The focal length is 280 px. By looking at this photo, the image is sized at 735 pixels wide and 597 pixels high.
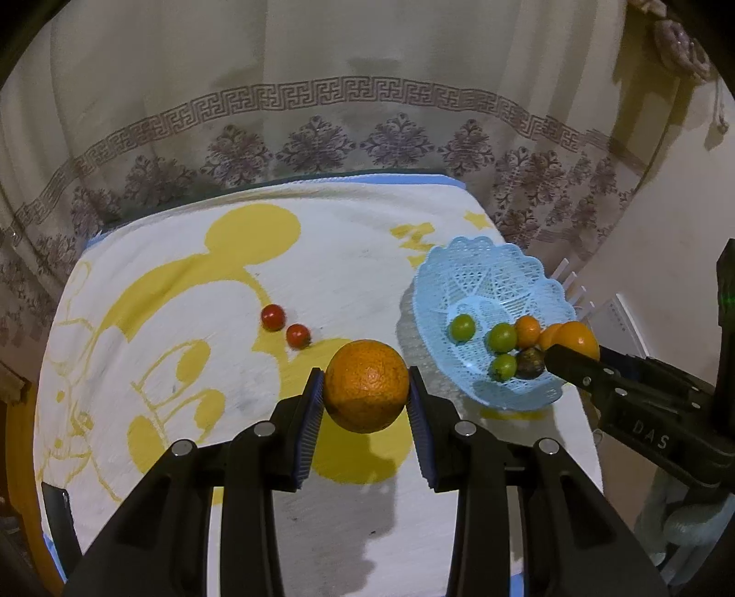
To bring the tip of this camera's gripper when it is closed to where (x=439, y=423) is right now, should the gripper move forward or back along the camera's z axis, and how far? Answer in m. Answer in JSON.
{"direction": "back", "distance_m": 0.047}

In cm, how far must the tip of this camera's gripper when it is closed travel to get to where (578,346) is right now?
13.1

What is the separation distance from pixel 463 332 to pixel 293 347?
0.603ft

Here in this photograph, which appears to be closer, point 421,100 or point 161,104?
point 161,104

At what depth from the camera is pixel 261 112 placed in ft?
1.209

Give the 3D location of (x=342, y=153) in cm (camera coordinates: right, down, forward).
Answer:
(-4.2, -28.2, 48.3)

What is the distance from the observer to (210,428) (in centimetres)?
24.1

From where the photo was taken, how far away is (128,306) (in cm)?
29.5

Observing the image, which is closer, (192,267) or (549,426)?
(549,426)

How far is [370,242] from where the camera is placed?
0.380 meters

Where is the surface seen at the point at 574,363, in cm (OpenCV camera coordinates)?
(12.1, 3.5, 12.7)

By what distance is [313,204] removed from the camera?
429mm

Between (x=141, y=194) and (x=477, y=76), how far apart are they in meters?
0.686

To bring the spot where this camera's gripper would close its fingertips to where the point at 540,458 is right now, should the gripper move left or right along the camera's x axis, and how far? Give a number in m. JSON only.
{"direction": "right", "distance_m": 0.049}

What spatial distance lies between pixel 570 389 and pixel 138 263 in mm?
647

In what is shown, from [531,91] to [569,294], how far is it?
80.6 centimetres

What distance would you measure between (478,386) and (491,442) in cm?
21.4

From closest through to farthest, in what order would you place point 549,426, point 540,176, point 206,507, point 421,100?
point 206,507 → point 549,426 → point 421,100 → point 540,176

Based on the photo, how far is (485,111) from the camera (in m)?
0.430

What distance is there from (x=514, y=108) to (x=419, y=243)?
0.349m

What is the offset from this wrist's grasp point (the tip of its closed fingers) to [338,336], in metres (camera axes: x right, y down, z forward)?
(-0.028, 0.002, 0.179)

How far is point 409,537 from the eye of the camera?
0.642ft

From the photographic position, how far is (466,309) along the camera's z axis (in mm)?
329

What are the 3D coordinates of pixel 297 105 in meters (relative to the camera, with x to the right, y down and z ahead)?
(-0.108, -0.317, 0.366)

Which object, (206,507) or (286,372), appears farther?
(286,372)

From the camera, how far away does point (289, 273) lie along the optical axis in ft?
1.148

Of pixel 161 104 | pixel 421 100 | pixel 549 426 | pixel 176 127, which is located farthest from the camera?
pixel 421 100
